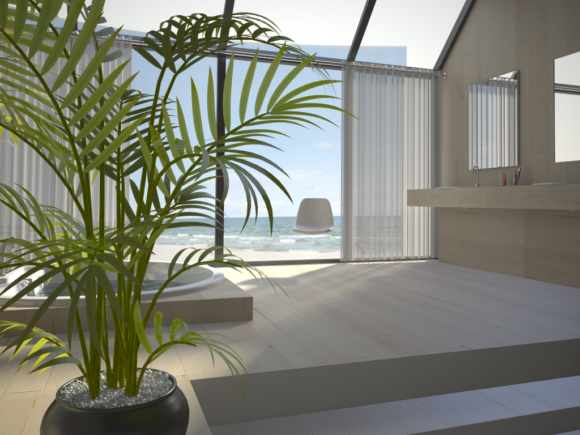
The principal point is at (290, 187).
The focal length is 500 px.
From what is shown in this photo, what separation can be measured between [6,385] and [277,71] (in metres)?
14.5

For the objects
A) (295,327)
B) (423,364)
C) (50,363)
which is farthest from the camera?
(295,327)

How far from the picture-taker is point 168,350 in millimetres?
2123

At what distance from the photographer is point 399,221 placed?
212 inches

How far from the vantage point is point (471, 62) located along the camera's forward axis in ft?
17.0

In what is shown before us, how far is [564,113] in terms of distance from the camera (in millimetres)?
4095

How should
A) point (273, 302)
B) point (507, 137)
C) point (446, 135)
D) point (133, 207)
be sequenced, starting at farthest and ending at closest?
point (133, 207)
point (446, 135)
point (507, 137)
point (273, 302)

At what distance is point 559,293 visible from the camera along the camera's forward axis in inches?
141

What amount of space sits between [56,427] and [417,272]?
400 cm

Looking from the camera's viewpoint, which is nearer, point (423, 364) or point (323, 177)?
point (423, 364)

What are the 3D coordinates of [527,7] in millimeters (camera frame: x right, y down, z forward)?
(2120, -1608, 4485)

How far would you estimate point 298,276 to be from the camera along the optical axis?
426 centimetres

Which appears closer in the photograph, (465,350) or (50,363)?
(50,363)

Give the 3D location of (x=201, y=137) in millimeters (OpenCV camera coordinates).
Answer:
(-191, -108, 1081)

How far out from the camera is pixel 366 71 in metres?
5.31

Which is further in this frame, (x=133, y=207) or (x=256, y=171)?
(x=256, y=171)

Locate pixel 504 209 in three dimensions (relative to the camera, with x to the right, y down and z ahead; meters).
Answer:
(1.93, 0.20, 4.51)

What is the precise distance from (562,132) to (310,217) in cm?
228

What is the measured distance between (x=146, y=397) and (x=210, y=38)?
2.60ft

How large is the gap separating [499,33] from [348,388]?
13.3 feet

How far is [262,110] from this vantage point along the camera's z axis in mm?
15431

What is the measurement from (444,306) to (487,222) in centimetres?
191

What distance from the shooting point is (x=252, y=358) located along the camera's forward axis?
203 cm
